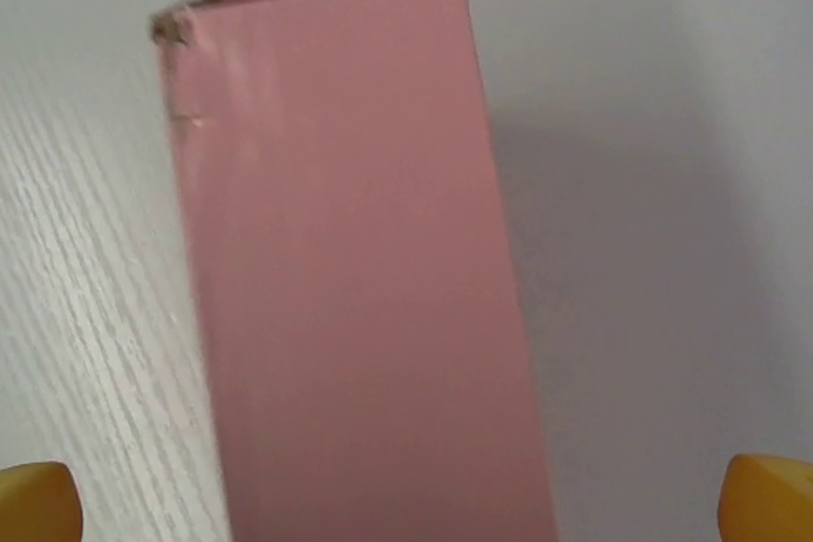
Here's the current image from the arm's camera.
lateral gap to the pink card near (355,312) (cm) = left: 0.5
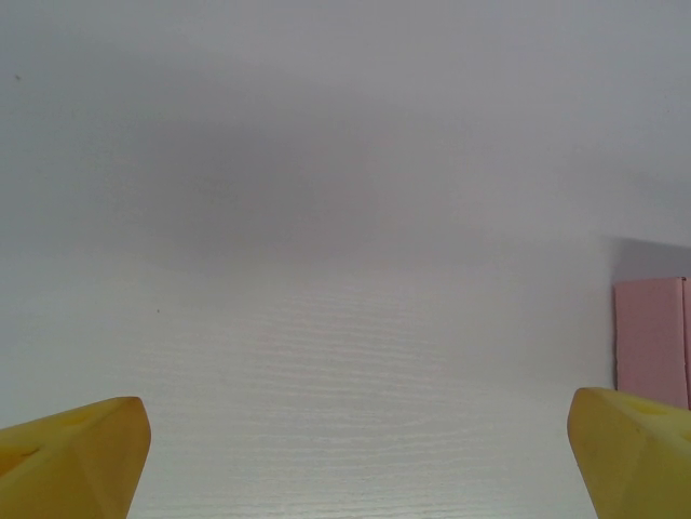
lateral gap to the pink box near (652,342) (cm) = right: 16.6
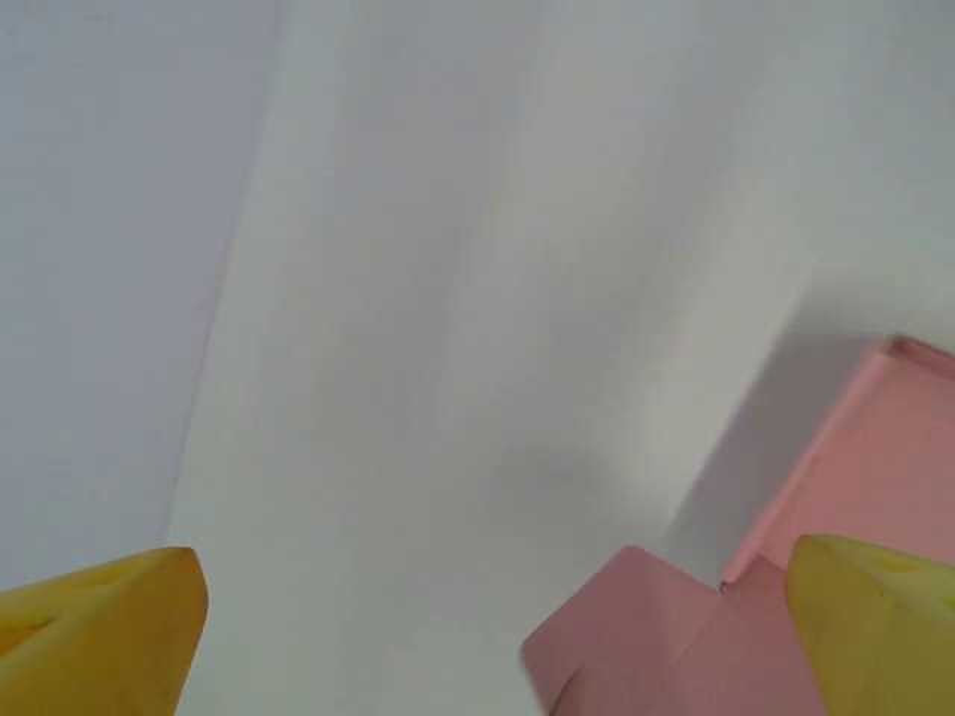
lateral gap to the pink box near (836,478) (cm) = right: 13.9
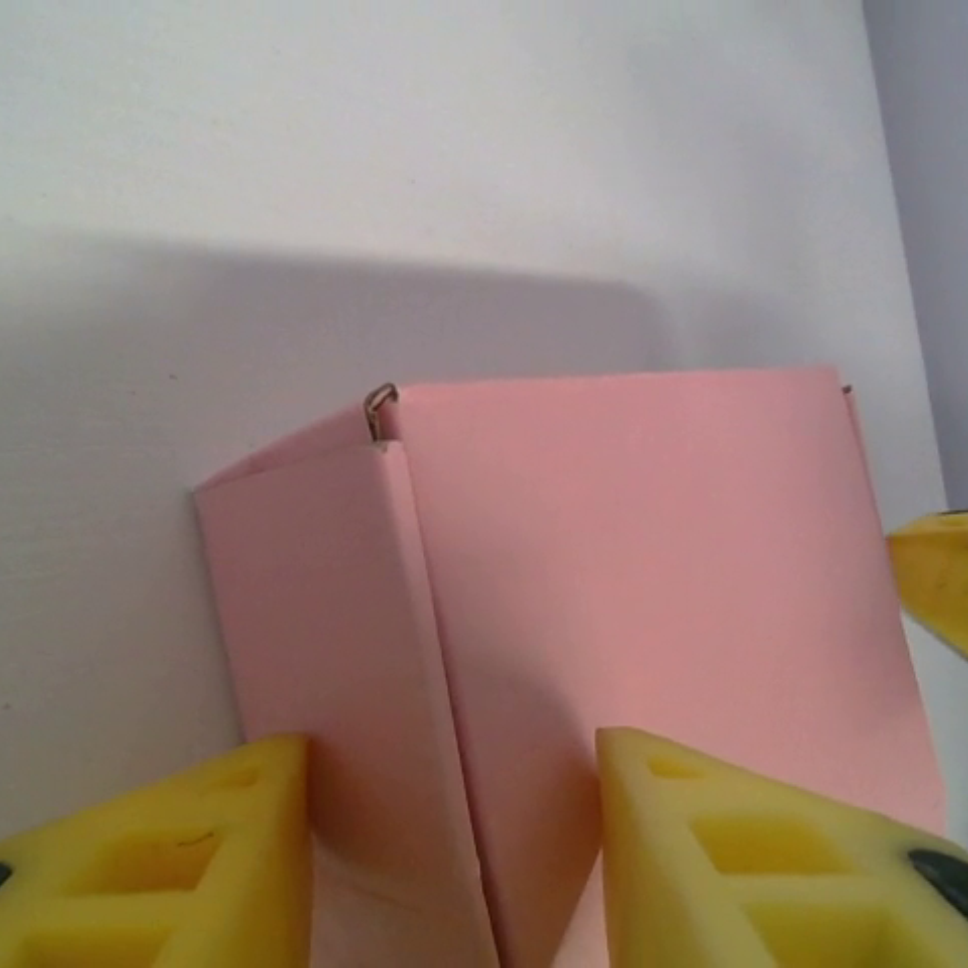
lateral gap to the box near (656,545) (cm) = right: 3.1
